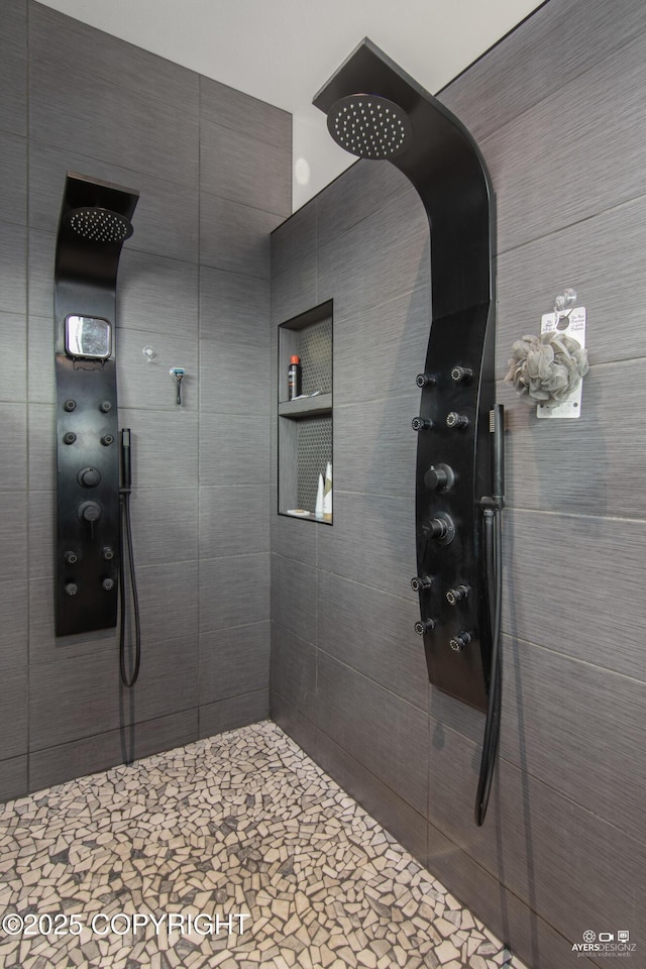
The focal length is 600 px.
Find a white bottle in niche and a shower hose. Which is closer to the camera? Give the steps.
White bottle in niche: at (327, 494), depth ≈ 179.3 cm
Shower hose: at (494, 610), depth ≈ 115.3 cm
Comparison: 115.3 < 179.3
Answer: shower hose
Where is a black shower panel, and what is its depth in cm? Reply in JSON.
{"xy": [450, 356], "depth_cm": 122.7}
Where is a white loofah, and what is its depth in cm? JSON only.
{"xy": [547, 367], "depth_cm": 100.0}
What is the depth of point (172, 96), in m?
1.840
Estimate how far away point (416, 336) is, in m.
1.391
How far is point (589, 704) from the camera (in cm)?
104.5
